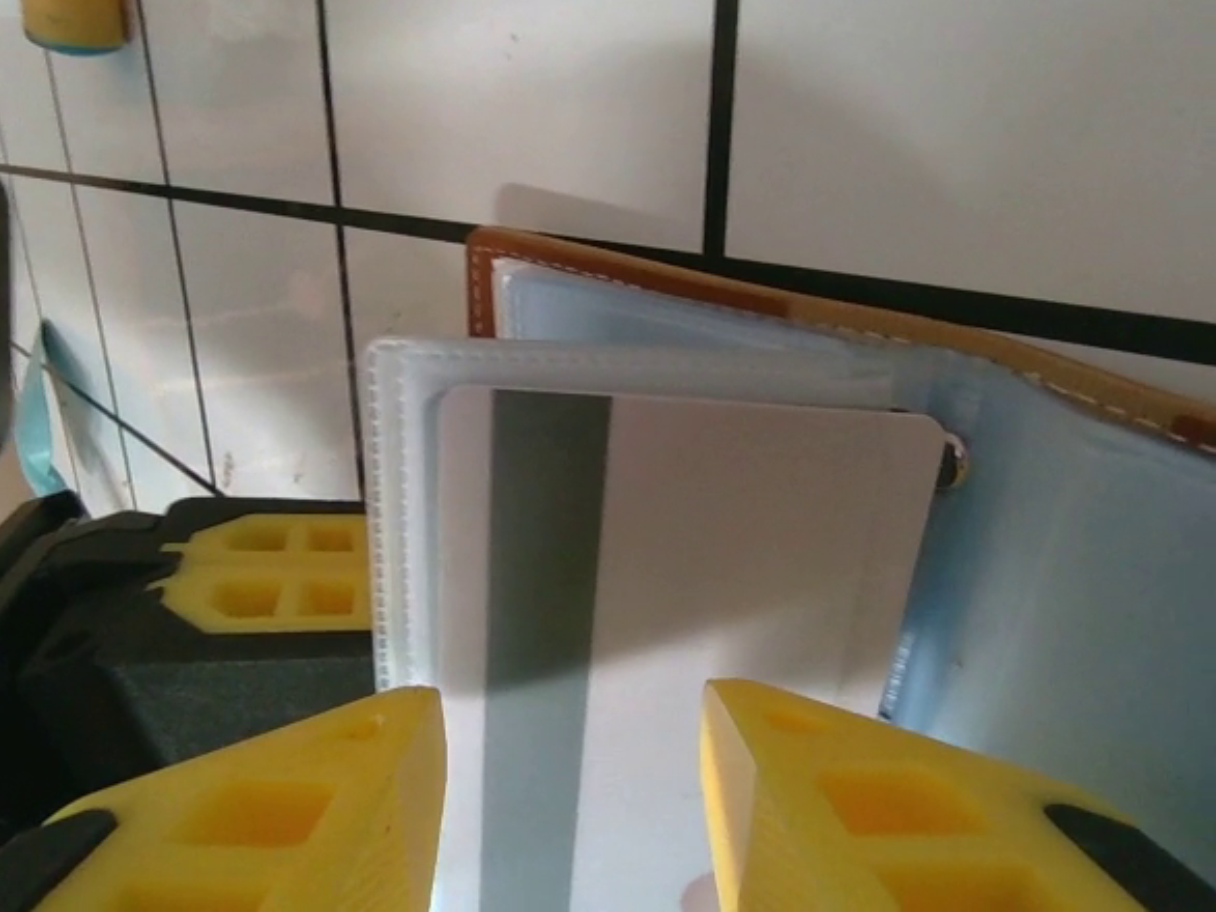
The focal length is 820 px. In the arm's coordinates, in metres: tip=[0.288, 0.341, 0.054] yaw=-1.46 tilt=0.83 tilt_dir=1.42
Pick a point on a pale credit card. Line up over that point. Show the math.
Pale credit card: at (724, 537)
Spot straight below the gripper: (586, 716)
Offset right in the image ≈ 0.010 m
Offset up in the image ≈ 0.022 m
Image right, in the arm's axes = (cos(yaw), sin(yaw)) = (cos(-1.46), sin(-1.46)) = (0.111, -0.994)
Image up, in the arm's axes = (-sin(yaw), cos(yaw)) = (0.994, 0.111)
Move = offset right * image right + offset up * image up = 0.010 * (0.111, -0.994) + 0.022 * (0.994, 0.111) = (0.023, -0.007) m
Goal = tip + move = (0.288, 0.341) + (0.023, -0.007) = (0.311, 0.334) m
Length of the move = sqrt(0.023^2 + (-0.007)^2) = 0.024 m
Lined up before moving (within 0.02 m)? 0.024 >= 0.02, so no
